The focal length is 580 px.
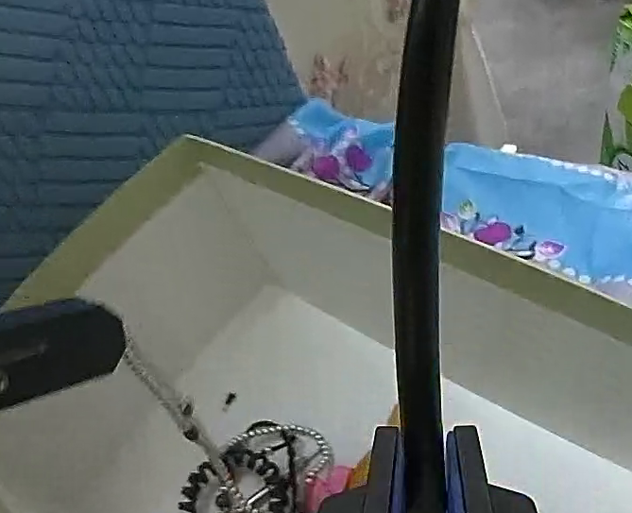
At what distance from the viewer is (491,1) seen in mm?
1332

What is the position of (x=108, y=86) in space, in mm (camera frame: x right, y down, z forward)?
(-113, -90, 286)

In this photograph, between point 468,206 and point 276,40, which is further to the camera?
point 276,40

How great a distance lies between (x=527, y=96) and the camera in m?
1.052

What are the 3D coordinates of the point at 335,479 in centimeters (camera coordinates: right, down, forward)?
(0.6, 9.5, 23.5)

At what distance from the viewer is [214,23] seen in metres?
0.327

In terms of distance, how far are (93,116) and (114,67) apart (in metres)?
0.029

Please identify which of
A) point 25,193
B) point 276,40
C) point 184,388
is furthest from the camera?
point 276,40

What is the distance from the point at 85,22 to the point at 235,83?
0.369 feet

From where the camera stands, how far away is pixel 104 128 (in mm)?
291

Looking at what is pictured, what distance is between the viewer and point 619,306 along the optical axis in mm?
138

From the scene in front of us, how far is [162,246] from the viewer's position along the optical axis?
0.275 metres

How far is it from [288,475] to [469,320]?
111 mm

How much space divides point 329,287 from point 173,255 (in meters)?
0.079

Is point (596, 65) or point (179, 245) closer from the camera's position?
point (179, 245)

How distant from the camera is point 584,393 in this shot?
0.178 m

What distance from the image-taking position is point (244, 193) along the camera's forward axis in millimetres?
263

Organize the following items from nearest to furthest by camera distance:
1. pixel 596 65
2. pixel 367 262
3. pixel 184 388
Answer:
pixel 367 262 → pixel 184 388 → pixel 596 65

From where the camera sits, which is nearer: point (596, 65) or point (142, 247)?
point (142, 247)

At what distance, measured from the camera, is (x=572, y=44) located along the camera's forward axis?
1129 mm

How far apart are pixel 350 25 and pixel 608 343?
16.60 inches

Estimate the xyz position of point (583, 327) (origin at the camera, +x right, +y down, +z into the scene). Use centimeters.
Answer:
(7.6, 2.0, 15.2)

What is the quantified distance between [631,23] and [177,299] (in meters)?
0.539
